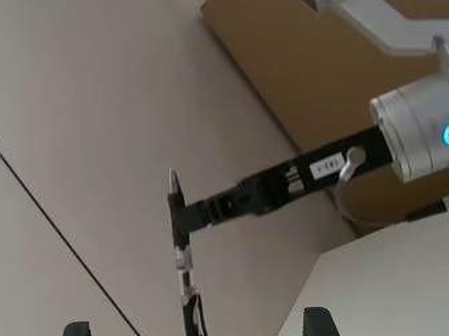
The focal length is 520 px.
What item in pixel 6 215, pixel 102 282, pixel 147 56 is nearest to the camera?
pixel 6 215

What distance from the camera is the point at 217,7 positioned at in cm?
97.8

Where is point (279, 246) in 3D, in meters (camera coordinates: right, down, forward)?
(0.092, 0.132, 0.895)

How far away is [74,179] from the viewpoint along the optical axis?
65.4 centimetres

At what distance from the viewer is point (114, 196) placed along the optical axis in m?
0.69

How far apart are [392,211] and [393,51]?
70.5cm

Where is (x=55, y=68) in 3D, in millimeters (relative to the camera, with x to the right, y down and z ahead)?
(-233, -137, 696)

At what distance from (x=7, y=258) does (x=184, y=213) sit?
0.29m

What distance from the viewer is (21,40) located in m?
0.67

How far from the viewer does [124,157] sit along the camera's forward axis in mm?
730

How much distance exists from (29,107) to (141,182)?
18.5 cm

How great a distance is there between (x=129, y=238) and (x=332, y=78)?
1.565 feet

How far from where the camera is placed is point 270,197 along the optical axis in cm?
32.9

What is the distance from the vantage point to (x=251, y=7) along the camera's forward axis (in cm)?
94.6

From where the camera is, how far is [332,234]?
3.365 feet

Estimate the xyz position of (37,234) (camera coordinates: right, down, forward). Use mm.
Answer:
(-215, 77, 584)

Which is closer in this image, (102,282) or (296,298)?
(102,282)

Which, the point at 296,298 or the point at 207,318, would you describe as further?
the point at 296,298

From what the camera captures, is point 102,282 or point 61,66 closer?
point 102,282

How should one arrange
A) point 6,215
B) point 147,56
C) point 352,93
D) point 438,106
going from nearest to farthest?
1. point 438,106
2. point 6,215
3. point 147,56
4. point 352,93

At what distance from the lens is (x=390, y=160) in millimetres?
330

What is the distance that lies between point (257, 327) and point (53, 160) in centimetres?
38.0

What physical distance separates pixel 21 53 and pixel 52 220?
22.9 centimetres
